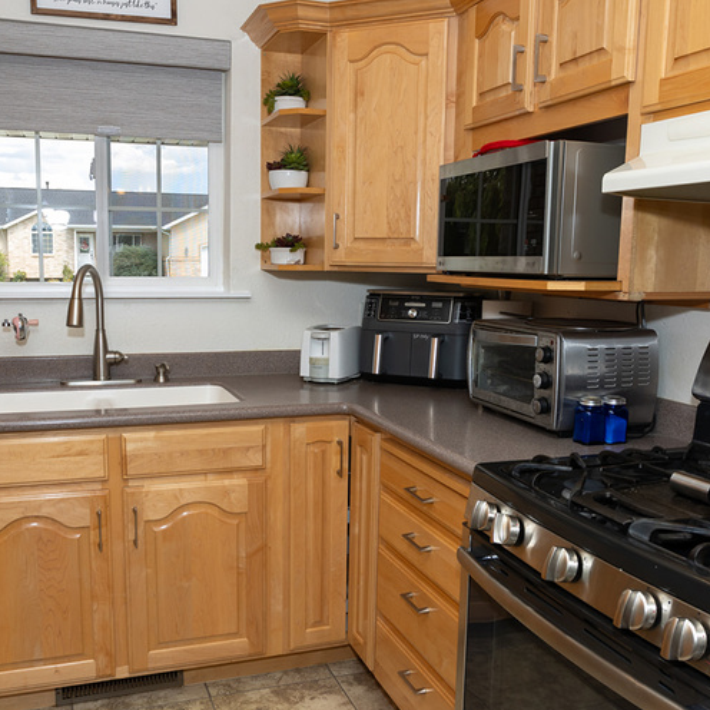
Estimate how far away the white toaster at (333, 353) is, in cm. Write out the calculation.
Edge pixels: (300, 353), (359, 353)
Physical size ≈ 20.0 cm
Size in the image = 359 - 300 = 59 px
Focal length ≈ 790 px
Distance from the camera = focal length × physical size / size in the image = 790 × 20.0 / 59 = 267.8 cm
